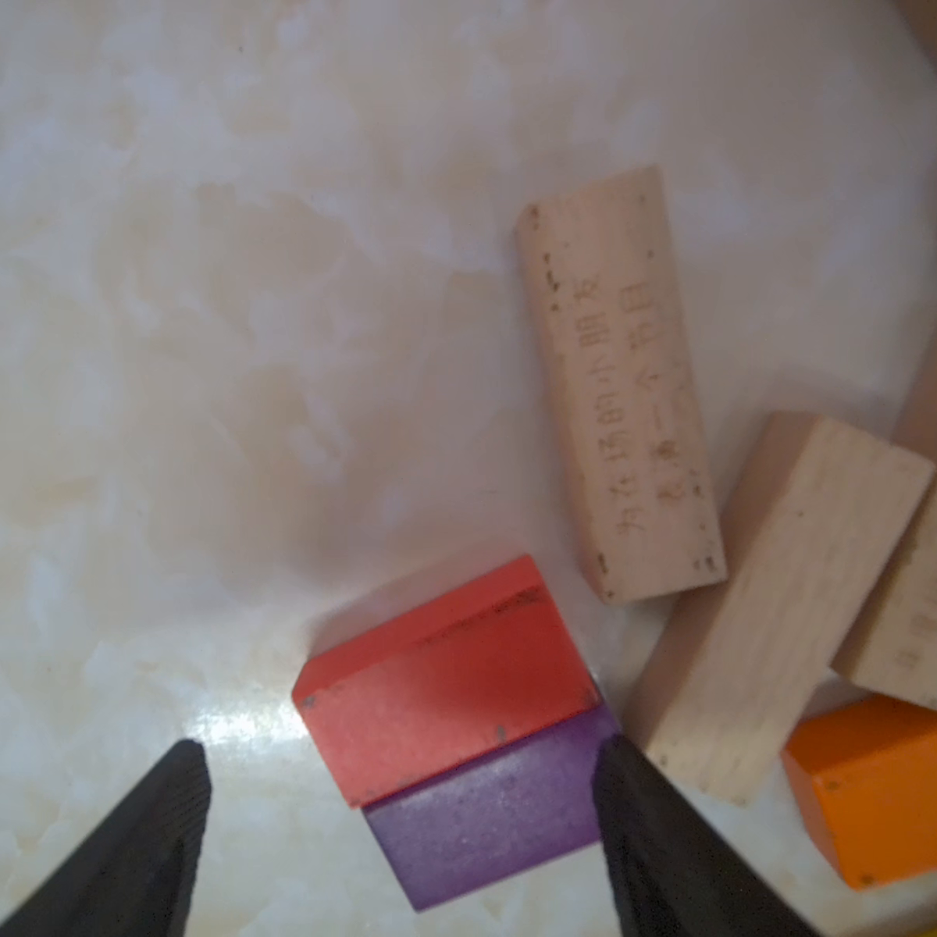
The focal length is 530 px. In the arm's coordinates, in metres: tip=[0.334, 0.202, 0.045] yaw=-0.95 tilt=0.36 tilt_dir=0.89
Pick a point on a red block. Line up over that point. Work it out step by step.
Red block: at (436, 674)
Where the gripper would land: (404, 706)
Error right in the picture: about 0.007 m
Error up in the picture: about 0.008 m
Picture right, in the arm's axes = (cos(yaw), sin(yaw)) = (cos(-0.95), sin(-0.95)) = (0.582, -0.813)
Picture up, in the arm's axes = (-sin(yaw), cos(yaw)) = (0.813, 0.582)
Move = error right * picture right + error up * picture up = 0.007 * (0.582, -0.813) + 0.008 * (0.813, 0.582) = (0.011, -0.001) m
Target = tip + move = (0.334, 0.202) + (0.011, -0.001) = (0.345, 0.201) m
Length of the move = sqrt(0.011^2 + (-0.001)^2) = 0.011 m
Lined up before moving (within 0.02 m)? 0.011 < 0.02, so yes
